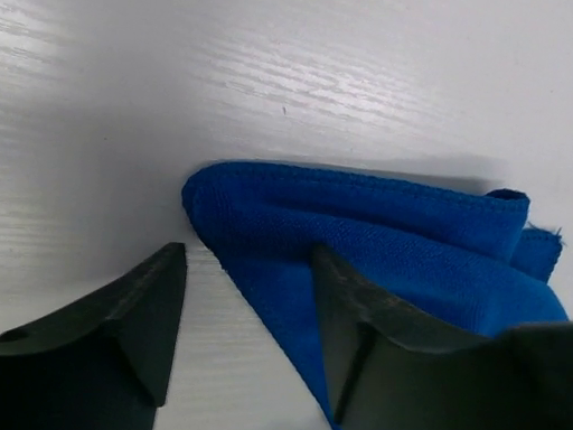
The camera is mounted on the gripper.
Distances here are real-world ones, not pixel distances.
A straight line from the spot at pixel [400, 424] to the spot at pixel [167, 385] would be 7.5 cm long.
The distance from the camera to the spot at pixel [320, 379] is 18.0 cm.
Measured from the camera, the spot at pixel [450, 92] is 15.8 cm away.
